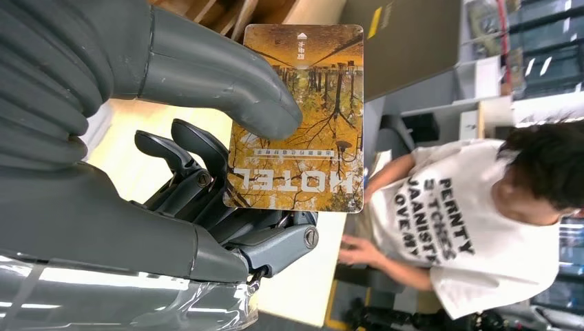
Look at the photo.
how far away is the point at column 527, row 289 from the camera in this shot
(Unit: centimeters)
69.6 cm
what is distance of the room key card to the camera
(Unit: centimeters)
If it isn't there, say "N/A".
12.3 cm
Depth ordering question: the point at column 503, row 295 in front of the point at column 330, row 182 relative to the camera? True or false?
false
